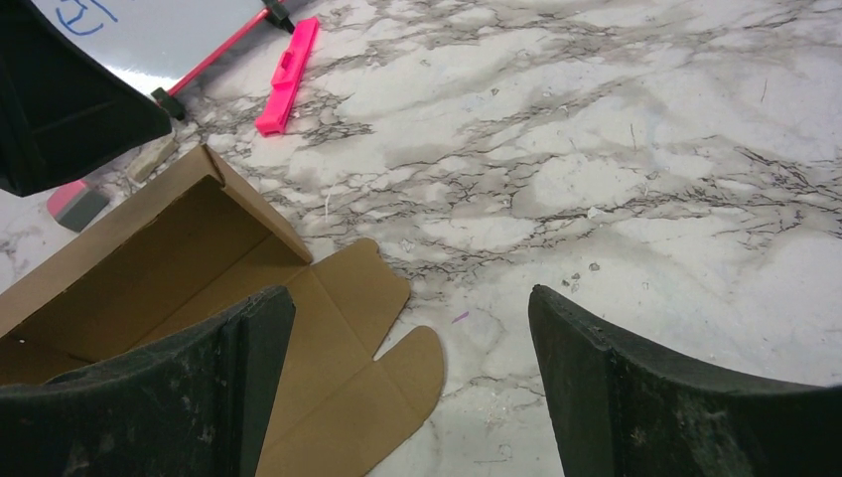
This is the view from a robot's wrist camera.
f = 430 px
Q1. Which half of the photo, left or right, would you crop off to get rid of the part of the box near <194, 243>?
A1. left

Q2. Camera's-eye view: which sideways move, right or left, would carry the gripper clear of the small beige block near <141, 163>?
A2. right

